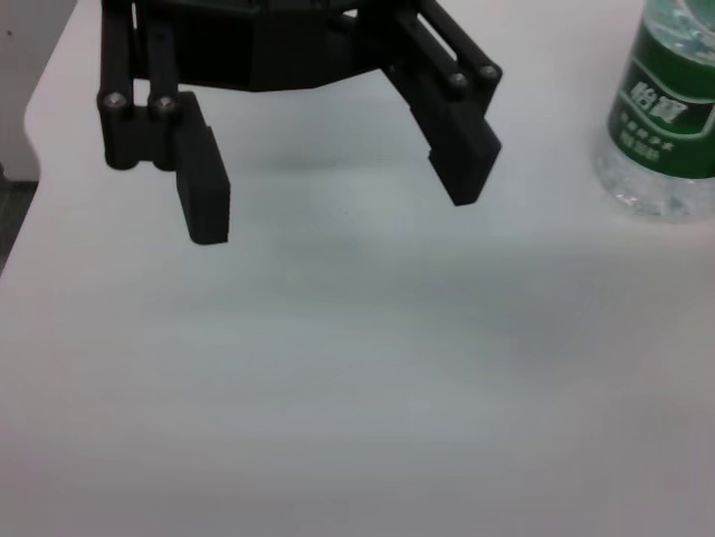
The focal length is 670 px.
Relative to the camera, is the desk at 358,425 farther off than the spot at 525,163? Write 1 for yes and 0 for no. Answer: 0
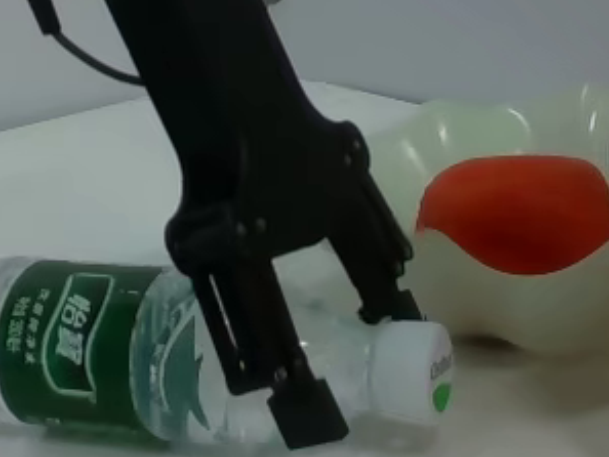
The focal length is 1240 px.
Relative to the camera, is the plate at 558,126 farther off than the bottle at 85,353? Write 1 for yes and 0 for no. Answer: 1
